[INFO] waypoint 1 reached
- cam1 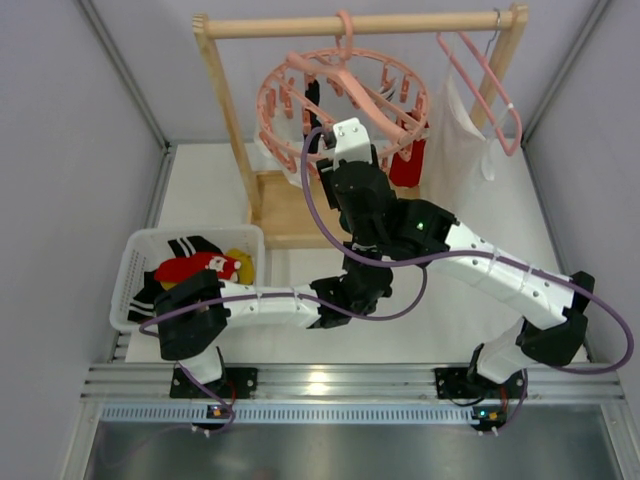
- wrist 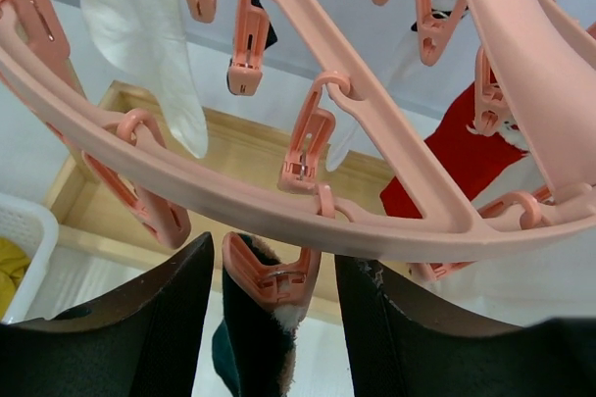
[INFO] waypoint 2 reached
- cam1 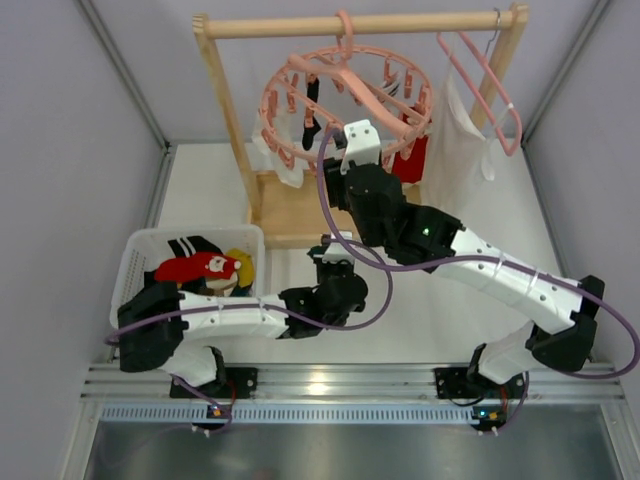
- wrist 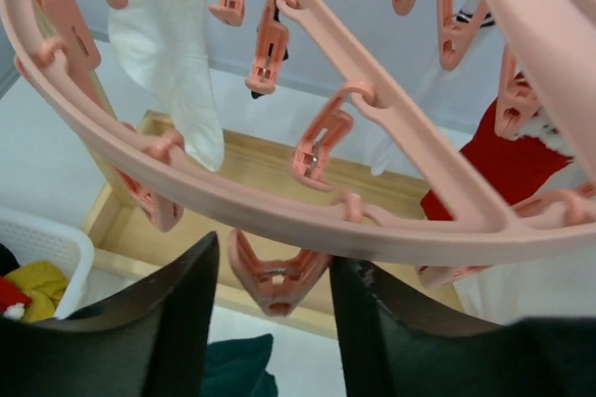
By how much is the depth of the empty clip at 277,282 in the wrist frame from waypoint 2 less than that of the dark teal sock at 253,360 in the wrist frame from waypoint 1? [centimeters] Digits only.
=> 2.5
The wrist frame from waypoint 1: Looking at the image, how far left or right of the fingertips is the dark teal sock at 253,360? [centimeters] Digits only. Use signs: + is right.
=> -0.8
